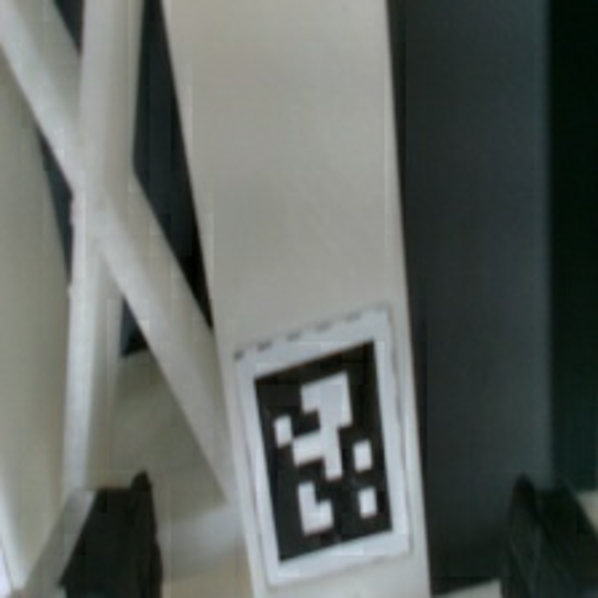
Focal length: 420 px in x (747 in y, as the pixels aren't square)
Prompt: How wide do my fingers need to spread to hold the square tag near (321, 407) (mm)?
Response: 25 mm

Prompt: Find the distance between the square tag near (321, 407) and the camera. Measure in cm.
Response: 6.9 cm

